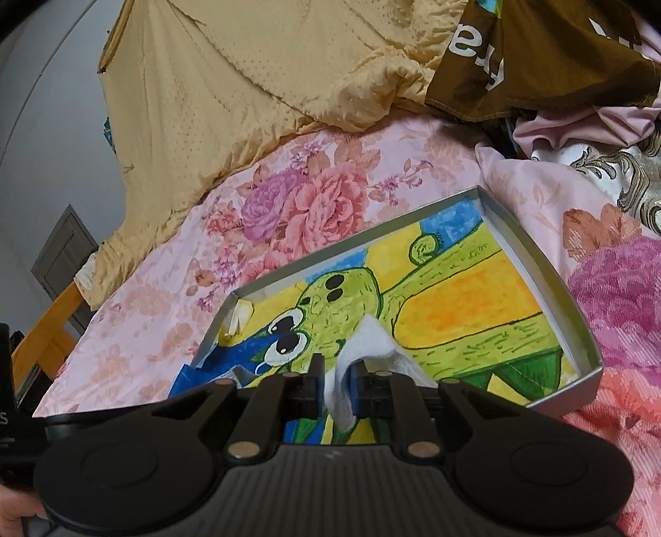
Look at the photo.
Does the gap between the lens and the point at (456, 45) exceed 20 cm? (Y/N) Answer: Y
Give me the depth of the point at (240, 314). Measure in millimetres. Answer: 409 mm
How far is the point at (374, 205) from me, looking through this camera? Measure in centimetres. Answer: 41.3 cm
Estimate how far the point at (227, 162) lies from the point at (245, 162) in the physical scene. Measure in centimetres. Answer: 3.8 cm
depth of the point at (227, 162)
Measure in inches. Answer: 21.7 in
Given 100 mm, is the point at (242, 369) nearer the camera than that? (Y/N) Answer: N
